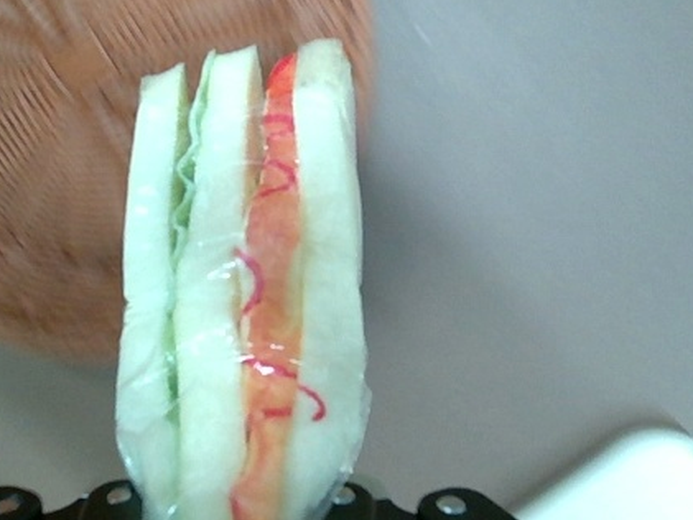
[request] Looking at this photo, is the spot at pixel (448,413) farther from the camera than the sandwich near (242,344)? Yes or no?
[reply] yes
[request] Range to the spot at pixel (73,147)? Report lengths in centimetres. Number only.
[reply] 33.4
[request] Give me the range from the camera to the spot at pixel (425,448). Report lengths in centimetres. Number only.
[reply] 39.1
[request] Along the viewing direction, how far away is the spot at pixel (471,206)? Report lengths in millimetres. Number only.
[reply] 347
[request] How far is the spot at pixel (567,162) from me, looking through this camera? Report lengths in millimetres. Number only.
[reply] 338
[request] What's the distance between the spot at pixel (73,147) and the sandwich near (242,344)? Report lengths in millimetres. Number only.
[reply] 268
